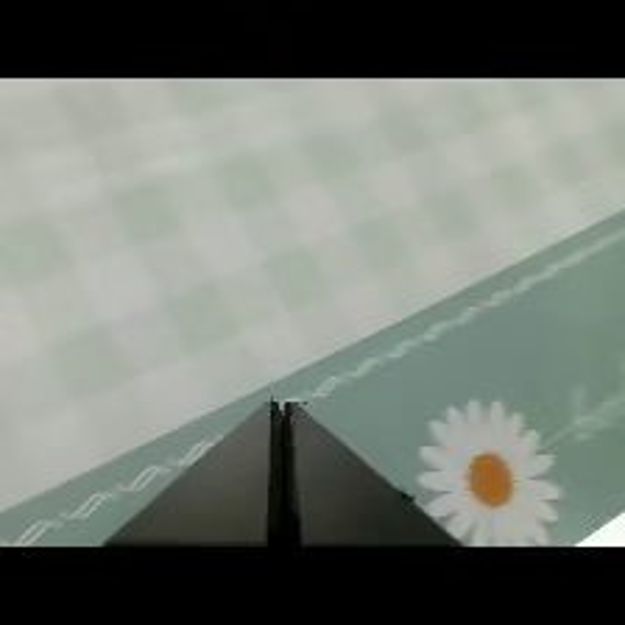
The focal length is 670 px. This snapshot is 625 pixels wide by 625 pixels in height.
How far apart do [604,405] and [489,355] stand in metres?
0.12

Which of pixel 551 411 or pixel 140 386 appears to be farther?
pixel 551 411

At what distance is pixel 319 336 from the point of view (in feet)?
1.58

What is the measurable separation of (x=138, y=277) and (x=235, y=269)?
69 mm

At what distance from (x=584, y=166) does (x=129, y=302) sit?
46.2 cm

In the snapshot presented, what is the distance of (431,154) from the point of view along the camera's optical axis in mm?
573

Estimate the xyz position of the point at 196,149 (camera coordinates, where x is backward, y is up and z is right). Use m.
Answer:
(-0.476, 0.124, -0.067)

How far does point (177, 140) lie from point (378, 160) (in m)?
0.17

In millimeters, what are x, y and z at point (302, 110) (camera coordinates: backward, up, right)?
(-524, 167, 9)

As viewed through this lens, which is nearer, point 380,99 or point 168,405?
point 168,405

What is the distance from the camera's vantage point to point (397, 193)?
54.6cm

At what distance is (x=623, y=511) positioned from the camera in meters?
0.54

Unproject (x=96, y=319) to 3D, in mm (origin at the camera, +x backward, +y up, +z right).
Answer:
(-421, 2, -122)

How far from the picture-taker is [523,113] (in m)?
0.63

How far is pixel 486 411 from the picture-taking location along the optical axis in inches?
20.43

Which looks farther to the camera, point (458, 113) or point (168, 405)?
point (458, 113)

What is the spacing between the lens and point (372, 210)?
1.742ft

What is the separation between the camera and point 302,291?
0.48 m

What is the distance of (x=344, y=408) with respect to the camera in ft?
1.55

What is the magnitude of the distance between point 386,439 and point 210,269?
6.81 inches

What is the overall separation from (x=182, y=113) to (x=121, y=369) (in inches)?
7.53
